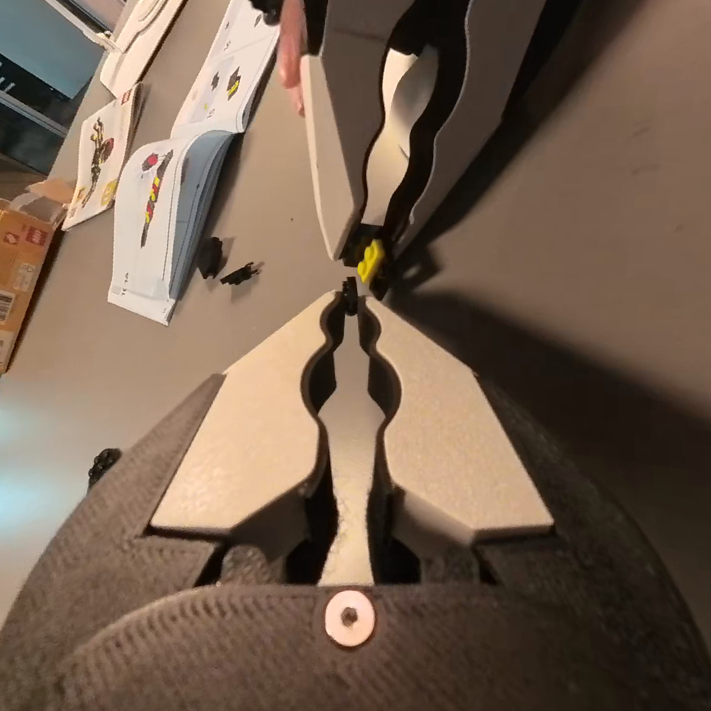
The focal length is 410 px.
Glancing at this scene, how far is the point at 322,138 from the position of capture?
12.3 cm

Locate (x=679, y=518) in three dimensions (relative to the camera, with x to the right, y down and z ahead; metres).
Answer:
(0.074, 0.037, 0.095)

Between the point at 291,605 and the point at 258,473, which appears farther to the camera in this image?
the point at 258,473

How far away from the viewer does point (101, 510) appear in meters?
0.067

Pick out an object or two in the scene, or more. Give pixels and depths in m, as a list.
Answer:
- grey table [605, 171]: 0.122 m
- loose sheet [100, 165]: 0.400 m

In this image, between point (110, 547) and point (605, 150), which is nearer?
point (110, 547)

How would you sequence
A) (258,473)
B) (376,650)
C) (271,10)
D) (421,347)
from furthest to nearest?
(271,10)
(421,347)
(258,473)
(376,650)

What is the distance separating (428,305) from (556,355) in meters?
0.047

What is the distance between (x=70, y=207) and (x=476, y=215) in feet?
1.489

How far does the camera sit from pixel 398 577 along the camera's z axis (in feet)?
0.425

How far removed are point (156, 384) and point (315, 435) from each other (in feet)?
0.640

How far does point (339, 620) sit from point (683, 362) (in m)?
0.101

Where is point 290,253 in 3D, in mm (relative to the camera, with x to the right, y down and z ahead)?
(-33, -51, 200)

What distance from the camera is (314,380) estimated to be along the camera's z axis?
9.9cm

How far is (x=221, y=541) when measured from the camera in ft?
0.210

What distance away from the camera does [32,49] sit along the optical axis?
3378mm

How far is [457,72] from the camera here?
0.125 m

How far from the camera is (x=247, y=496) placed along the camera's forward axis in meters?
0.070
